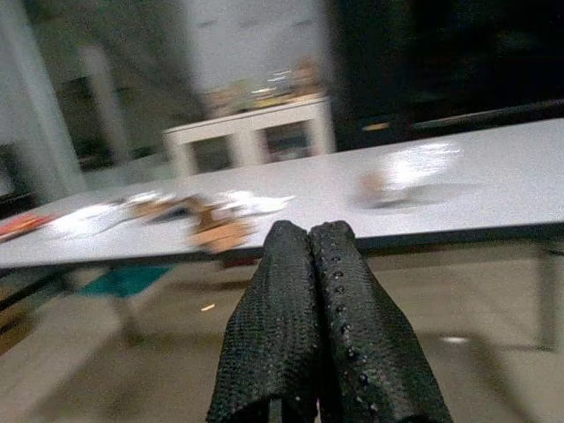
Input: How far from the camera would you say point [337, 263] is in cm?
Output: About 8 cm.
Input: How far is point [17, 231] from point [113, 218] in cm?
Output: About 29 cm.
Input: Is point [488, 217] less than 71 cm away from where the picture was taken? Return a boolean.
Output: True
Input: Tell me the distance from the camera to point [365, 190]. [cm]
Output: About 55 cm.
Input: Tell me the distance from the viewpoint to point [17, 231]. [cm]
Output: About 88 cm.
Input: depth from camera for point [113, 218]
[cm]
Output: About 79 cm.
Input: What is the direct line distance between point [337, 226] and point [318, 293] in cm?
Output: About 3 cm.
